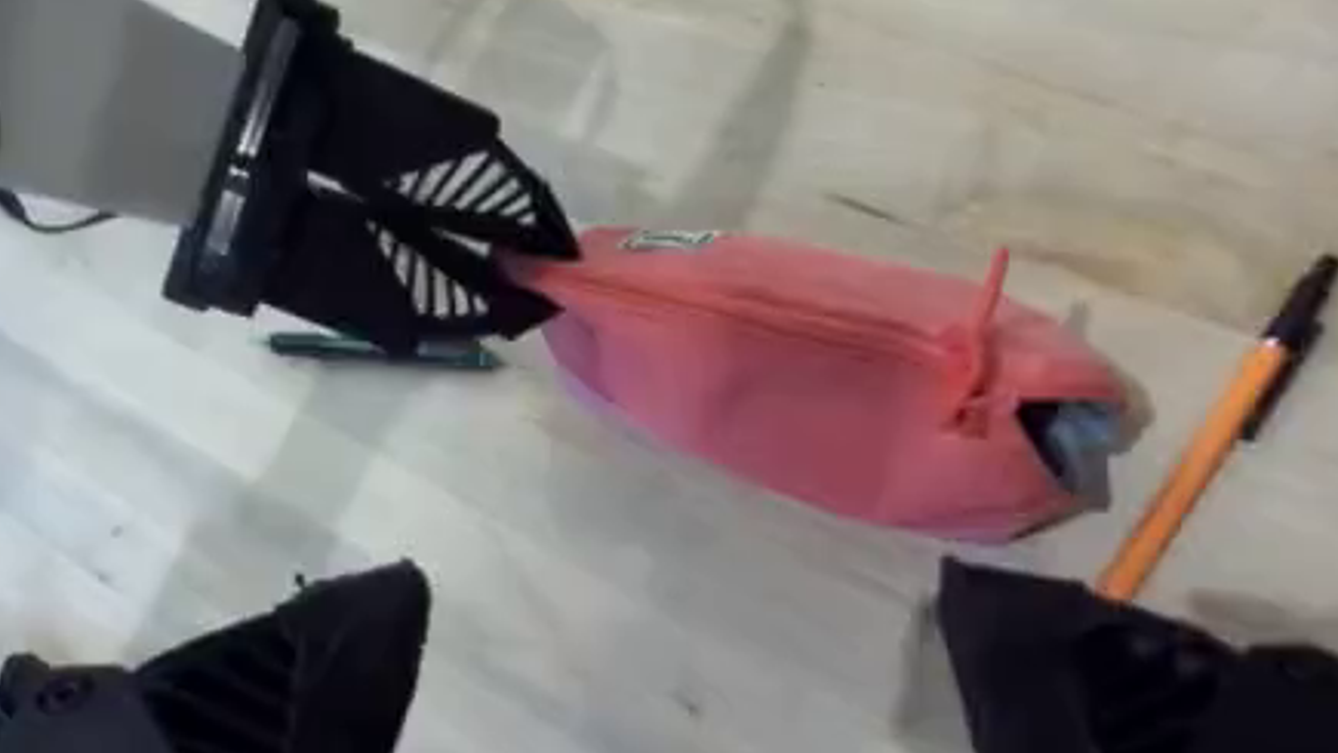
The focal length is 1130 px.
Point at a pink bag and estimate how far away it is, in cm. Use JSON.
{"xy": [853, 376], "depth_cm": 35.8}
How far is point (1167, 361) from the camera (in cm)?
39.0
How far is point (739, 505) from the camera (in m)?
0.46
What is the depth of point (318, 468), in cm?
55.5
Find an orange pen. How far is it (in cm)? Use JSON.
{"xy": [1268, 367], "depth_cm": 36.9}
